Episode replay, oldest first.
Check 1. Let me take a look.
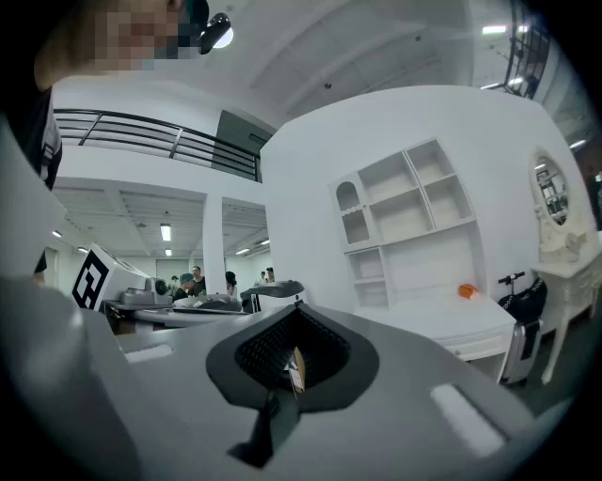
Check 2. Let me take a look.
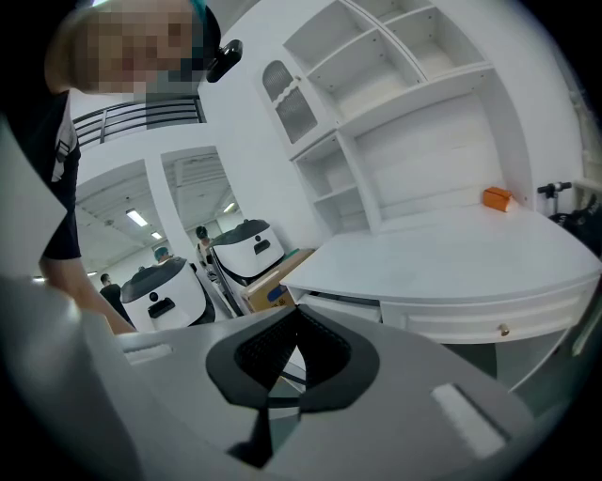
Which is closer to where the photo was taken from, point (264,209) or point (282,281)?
point (282,281)
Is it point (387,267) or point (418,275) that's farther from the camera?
point (387,267)
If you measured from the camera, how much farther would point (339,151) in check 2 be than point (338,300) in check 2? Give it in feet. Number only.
0.8
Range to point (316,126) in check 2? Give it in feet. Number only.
1.7
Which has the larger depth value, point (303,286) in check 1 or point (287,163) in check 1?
point (287,163) in check 1
